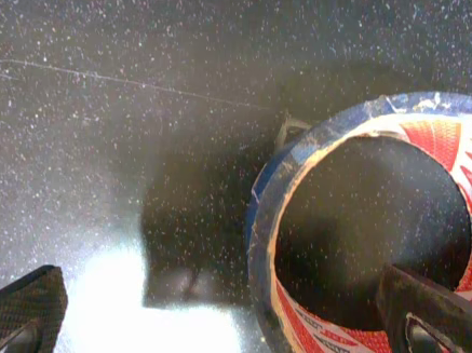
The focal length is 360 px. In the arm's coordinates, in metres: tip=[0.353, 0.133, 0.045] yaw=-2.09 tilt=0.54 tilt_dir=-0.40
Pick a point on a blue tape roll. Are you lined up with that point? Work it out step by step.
Blue tape roll: pixel (386, 235)
Going straight down, the gripper lands at: (230, 244)
Offset right in the picture ~ 0.059 m
Offset up in the picture ~ 0.006 m
Picture right, in the arm's axes = (cos(yaw), sin(yaw)) = (cos(-2.09), sin(-2.09)) = (-0.496, -0.868)
Picture up, in the arm's axes = (-sin(yaw), cos(yaw)) = (0.868, -0.496)
Move = offset right * picture right + offset up * picture up = 0.059 * (-0.496, -0.868) + 0.006 * (0.868, -0.496) = (-0.024, -0.054) m
Target = tip + move = (0.353, 0.133) + (-0.024, -0.054) = (0.329, 0.079) m
Distance to move = sqrt((-0.024)**2 + (-0.054)**2) = 0.059 m
Lined up (within 0.02 m)? 0.059 >= 0.02, so no
